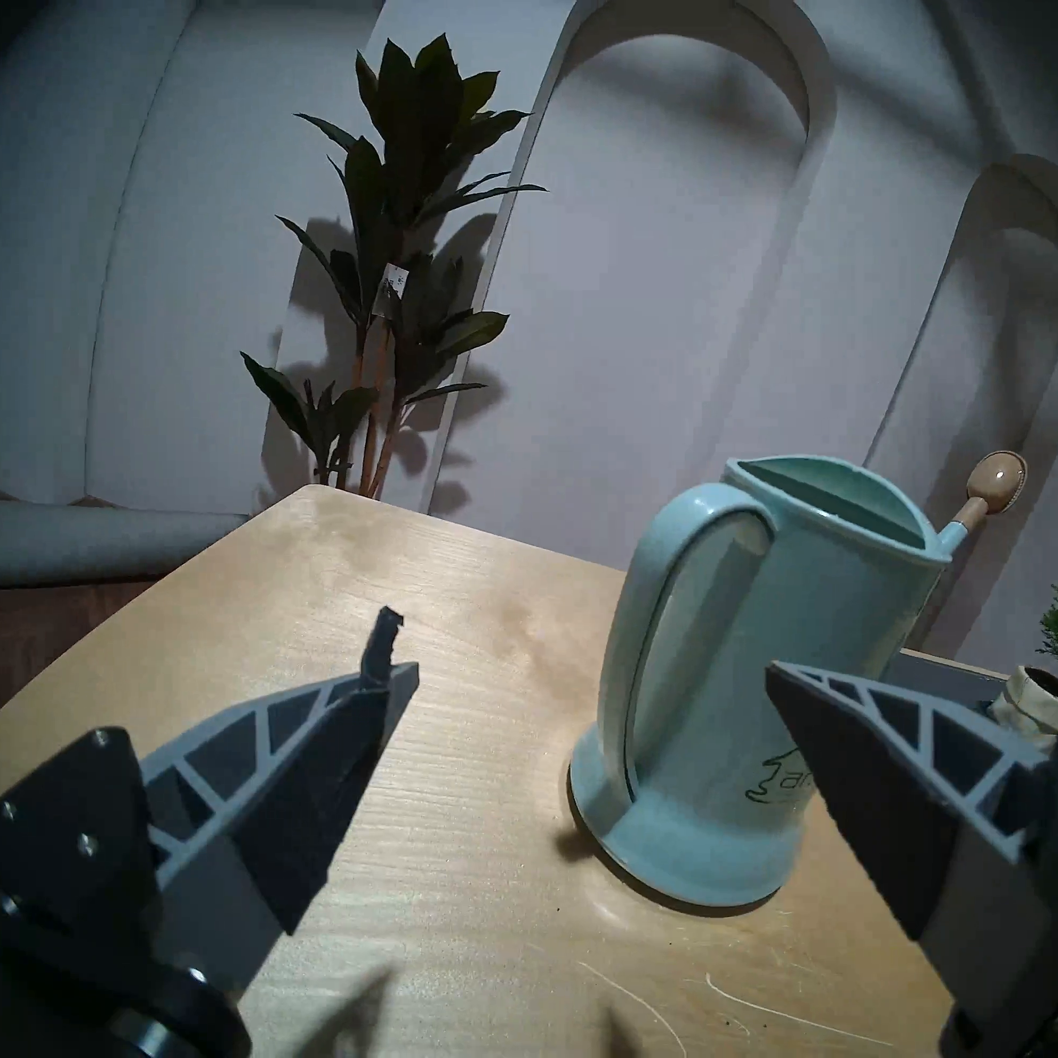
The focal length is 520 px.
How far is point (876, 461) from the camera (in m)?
1.826
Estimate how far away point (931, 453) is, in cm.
184.0
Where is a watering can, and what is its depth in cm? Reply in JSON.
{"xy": [799, 560], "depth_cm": 20.5}
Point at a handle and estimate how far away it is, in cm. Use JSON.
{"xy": [684, 519], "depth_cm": 18.7}
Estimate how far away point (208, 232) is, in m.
1.363
